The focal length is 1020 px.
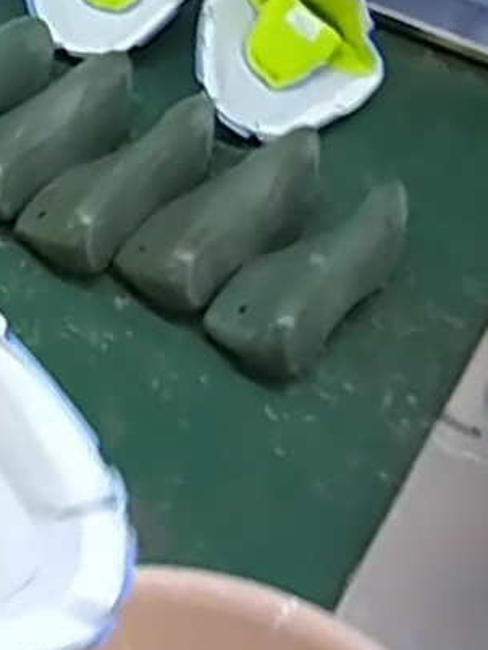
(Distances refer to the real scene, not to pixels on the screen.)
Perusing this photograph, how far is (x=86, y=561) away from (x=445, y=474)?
37.3cm

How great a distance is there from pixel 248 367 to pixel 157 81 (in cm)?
36.3

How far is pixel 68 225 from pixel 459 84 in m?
0.491

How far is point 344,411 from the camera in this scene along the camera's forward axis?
76.0 centimetres

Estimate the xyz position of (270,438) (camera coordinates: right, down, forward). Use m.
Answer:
(0.018, 0.080, 0.725)

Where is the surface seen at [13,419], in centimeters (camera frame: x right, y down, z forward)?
(-9.4, 3.9, 40.9)

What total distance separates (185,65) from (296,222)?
236 mm

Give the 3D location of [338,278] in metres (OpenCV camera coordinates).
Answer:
(0.068, -0.034, 0.767)

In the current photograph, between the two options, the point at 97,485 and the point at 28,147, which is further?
the point at 28,147

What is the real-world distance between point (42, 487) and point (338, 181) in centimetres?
57.9

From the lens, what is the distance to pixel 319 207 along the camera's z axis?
0.890 metres

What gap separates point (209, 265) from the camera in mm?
783

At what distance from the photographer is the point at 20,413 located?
16.17 inches

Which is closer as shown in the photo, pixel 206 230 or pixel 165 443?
pixel 165 443

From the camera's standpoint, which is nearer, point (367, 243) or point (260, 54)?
point (367, 243)

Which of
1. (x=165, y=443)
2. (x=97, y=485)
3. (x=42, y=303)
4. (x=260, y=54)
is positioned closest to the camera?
(x=97, y=485)

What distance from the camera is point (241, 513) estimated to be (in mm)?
680

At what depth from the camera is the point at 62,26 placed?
1.028 metres

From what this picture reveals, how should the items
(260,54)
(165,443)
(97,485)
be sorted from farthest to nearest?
(260,54) → (165,443) → (97,485)

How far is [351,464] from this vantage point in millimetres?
724

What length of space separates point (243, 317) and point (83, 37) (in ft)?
1.403

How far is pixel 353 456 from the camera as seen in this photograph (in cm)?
73.0

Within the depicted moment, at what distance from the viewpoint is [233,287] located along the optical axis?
0.794m
